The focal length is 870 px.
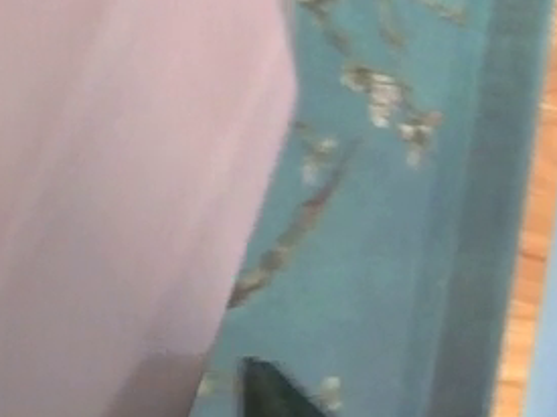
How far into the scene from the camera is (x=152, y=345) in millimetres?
111

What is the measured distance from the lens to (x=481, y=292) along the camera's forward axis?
282mm

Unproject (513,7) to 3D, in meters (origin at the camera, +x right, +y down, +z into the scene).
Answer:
(0.072, -0.063, 0.294)

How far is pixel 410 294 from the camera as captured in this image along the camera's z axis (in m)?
0.274

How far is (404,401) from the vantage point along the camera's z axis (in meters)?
0.273

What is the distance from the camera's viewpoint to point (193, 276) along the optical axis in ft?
0.386

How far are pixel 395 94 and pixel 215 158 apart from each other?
0.153 m

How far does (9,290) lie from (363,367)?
179 mm

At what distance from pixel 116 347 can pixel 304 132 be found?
0.144 m

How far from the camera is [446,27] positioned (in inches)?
11.07

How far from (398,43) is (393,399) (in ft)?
0.349

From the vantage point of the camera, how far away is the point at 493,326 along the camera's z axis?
280mm

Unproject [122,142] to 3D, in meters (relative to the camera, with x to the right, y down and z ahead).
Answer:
(-0.020, -0.008, 0.109)

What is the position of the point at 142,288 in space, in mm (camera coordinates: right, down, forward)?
(-18, 10, 110)

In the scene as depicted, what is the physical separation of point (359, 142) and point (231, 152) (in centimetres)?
13.6

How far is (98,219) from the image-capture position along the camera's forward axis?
105 millimetres

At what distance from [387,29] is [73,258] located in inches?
7.11

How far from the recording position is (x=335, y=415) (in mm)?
255
